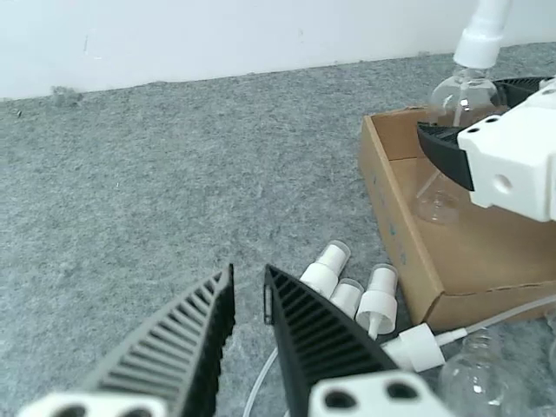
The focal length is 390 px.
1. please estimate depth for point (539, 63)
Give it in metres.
Approx. 0.475 metres
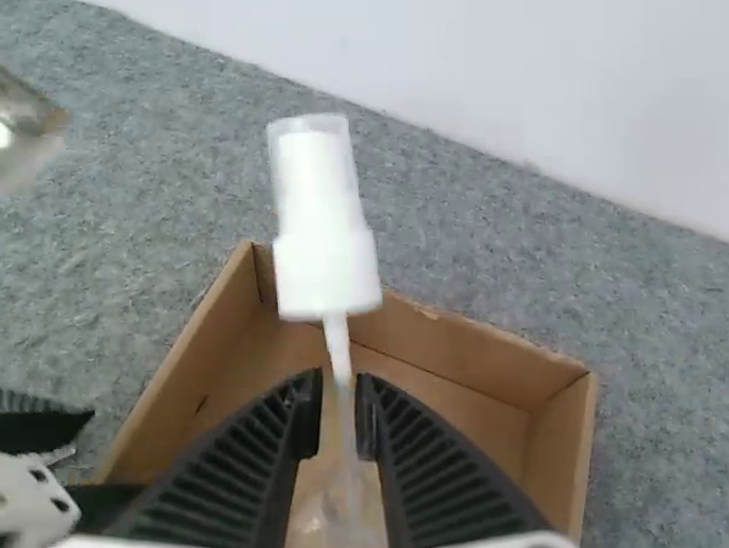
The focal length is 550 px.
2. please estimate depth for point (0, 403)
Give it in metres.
Approx. 0.185 metres
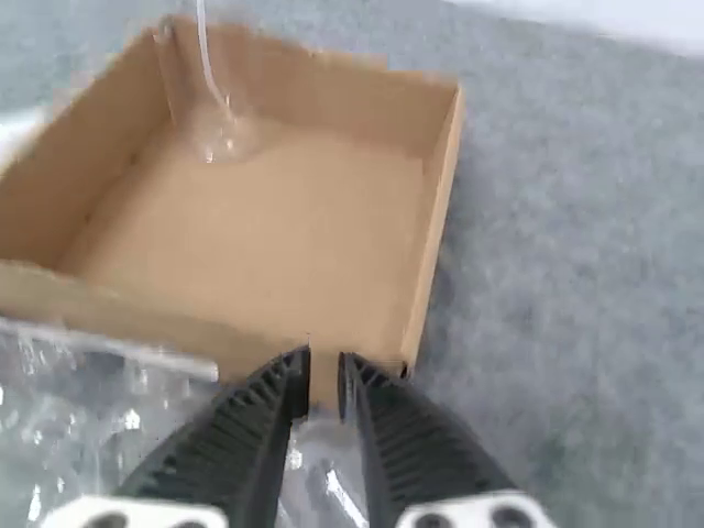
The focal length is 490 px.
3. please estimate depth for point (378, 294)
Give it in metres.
Approx. 0.223 metres
